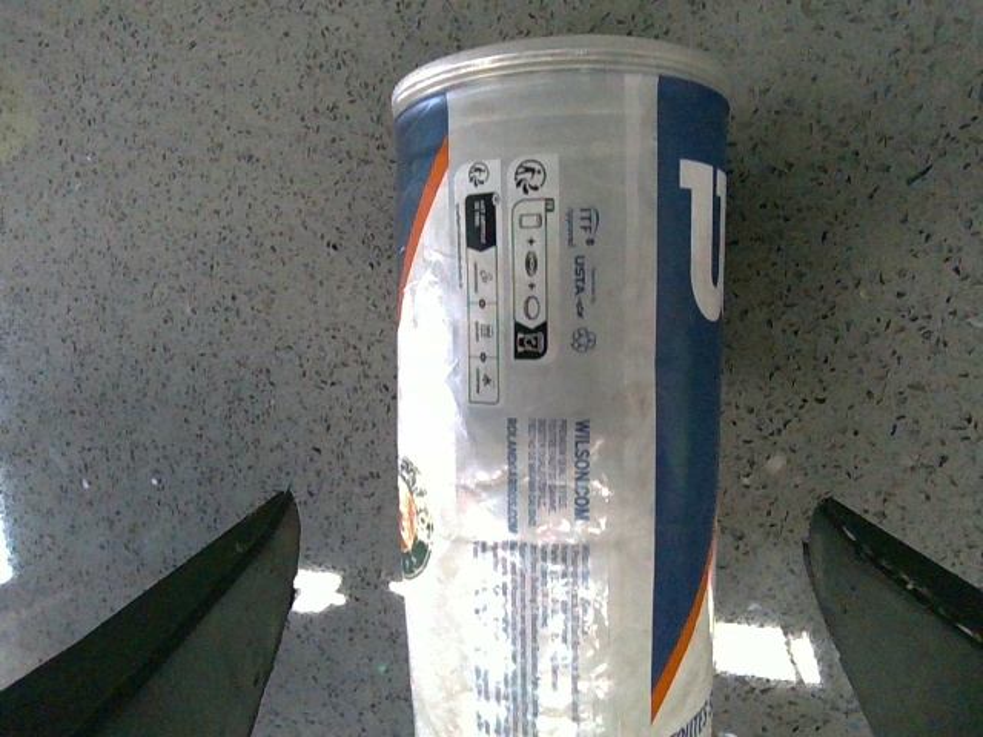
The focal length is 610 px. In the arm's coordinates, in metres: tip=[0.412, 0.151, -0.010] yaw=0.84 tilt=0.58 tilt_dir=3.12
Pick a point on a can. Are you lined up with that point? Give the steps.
Can: pixel (564, 177)
Where the gripper would land: (556, 497)
Gap right in the image ≈ 0.000 m
Gap up in the image ≈ 0.055 m
Image right, in the arm's axes = (cos(yaw), sin(yaw)) = (cos(0.84), sin(0.84)) = (0.667, 0.745)
Image up, in the arm's axes = (-sin(yaw), cos(yaw)) = (-0.745, 0.667)
Move = gap right × image right + gap up × image up = 0.000 × (0.667, 0.745) + 0.055 × (-0.745, 0.667) = (-0.041, 0.037) m
Goal = tip + move = (0.412, 0.151) + (-0.041, 0.037) = (0.371, 0.188) m
Length of the move = √((-0.041)² + 0.037²) = 0.055 m
Lined up (within 0.02 m)? 0.055 ≥ 0.02, so no
